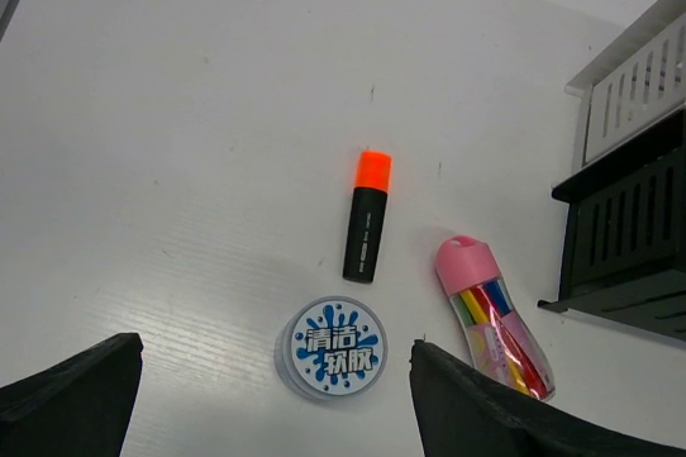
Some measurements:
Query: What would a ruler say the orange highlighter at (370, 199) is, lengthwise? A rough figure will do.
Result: Roughly 11 cm.
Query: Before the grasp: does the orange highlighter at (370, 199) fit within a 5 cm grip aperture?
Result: yes
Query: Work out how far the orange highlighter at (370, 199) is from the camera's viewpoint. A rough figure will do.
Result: The orange highlighter at (370, 199) sits about 38 cm away.
